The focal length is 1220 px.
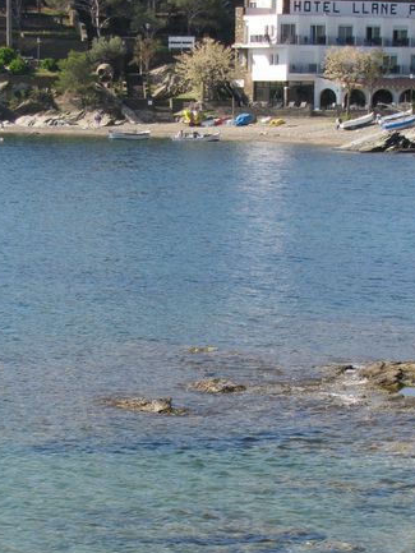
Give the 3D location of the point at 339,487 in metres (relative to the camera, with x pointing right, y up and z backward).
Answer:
(1.81, -2.90, -16.75)

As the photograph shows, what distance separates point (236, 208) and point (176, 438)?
35.6m

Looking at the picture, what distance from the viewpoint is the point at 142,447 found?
18541 mm

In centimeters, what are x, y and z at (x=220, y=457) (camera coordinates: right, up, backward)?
(19, -269, -1801)

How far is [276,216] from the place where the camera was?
5126 cm

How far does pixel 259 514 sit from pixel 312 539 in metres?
1.05

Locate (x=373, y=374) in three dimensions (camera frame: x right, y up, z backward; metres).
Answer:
(3.09, -1.83, -22.72)

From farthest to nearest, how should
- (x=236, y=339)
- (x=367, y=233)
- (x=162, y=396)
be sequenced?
(x=367, y=233)
(x=236, y=339)
(x=162, y=396)

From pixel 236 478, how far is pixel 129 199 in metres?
41.4

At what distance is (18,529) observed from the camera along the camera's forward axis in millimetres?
15175

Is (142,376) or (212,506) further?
(142,376)

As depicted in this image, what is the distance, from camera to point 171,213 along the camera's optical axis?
52.4 meters

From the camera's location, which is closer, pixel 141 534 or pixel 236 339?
pixel 141 534

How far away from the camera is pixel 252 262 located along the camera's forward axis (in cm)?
3822

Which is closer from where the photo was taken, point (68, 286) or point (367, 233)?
point (68, 286)

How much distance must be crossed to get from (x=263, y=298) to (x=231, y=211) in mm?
21910

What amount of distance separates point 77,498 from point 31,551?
1950 millimetres

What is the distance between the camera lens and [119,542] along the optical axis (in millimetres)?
14772

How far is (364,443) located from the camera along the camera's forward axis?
18743mm

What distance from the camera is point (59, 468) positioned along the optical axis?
17.6 m

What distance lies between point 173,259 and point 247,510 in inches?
923

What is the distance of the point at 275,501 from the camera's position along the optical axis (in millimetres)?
16210

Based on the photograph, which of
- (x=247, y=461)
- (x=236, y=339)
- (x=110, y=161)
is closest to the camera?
(x=247, y=461)
